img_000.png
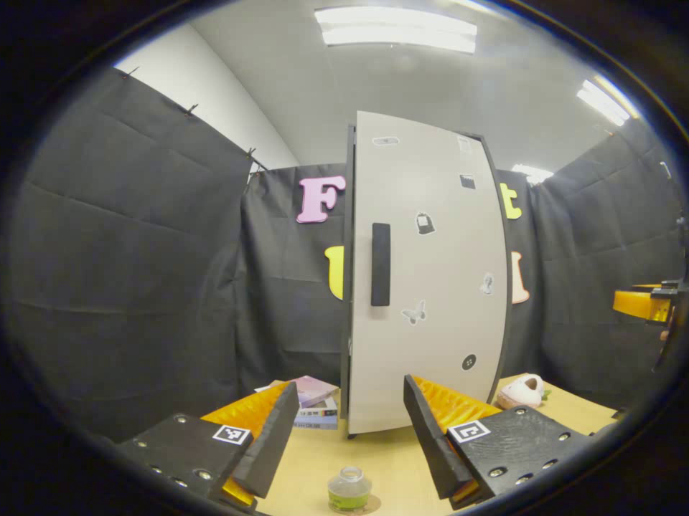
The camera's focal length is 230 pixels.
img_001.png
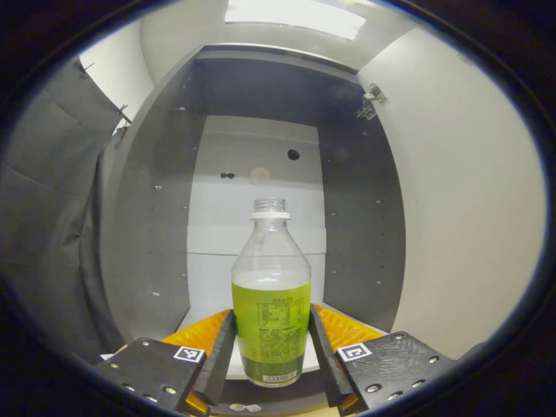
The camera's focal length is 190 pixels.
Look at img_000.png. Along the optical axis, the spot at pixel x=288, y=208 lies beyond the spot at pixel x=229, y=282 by 9.0 in.
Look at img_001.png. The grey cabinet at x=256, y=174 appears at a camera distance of 19.6 in.
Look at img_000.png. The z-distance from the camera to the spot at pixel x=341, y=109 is 84.9 in.
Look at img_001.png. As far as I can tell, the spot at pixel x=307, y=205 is 20.2 in from the camera.
